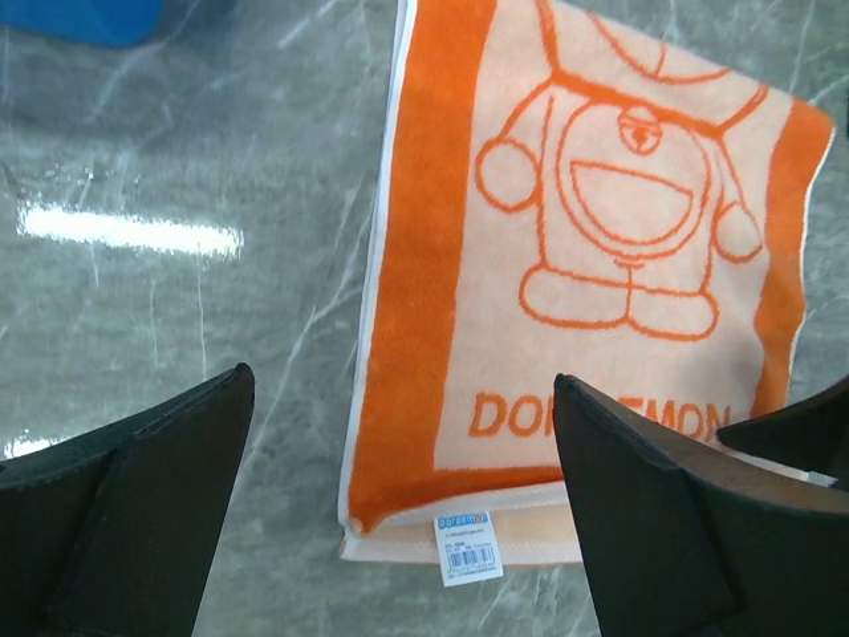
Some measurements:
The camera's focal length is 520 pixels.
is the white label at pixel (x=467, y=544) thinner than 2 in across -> yes
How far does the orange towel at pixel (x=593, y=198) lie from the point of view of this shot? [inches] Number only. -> 13.6
